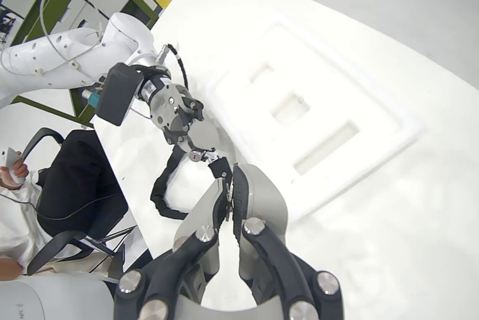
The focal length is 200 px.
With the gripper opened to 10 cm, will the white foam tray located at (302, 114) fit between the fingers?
no
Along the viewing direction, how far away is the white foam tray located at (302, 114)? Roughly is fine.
It's about 31 cm away.
